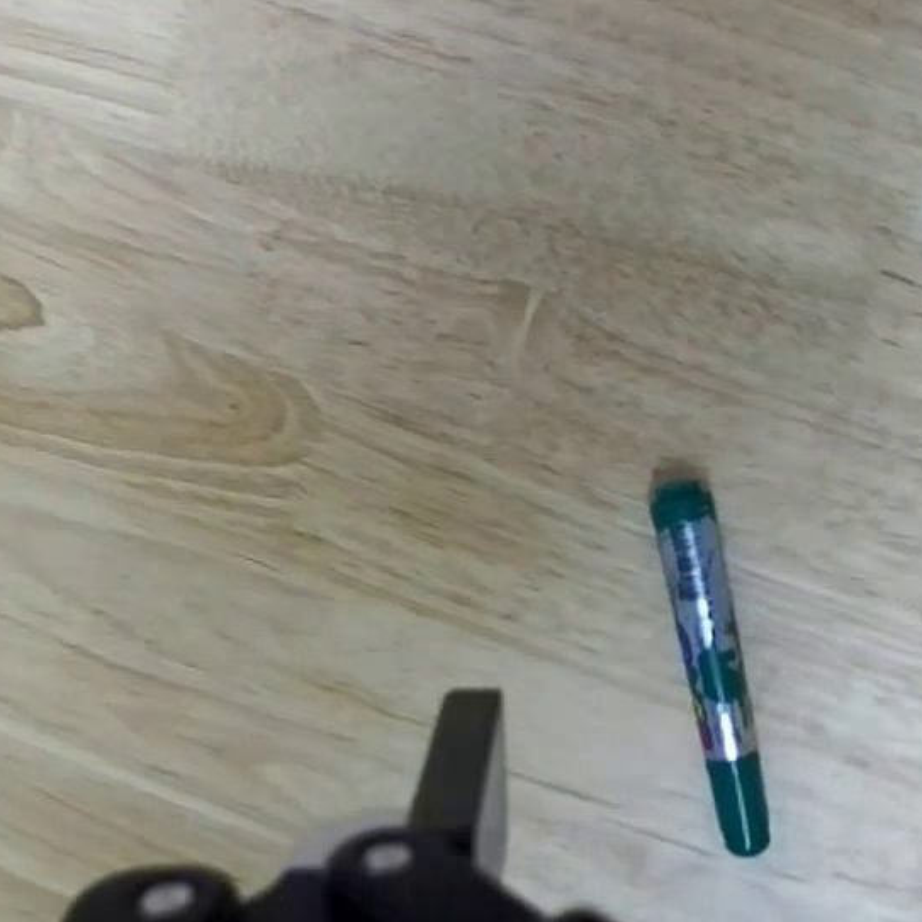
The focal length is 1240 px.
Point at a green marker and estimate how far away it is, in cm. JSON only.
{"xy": [685, 518], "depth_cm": 37.3}
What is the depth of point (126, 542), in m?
0.41
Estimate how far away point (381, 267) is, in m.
0.39
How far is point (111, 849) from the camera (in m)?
0.42
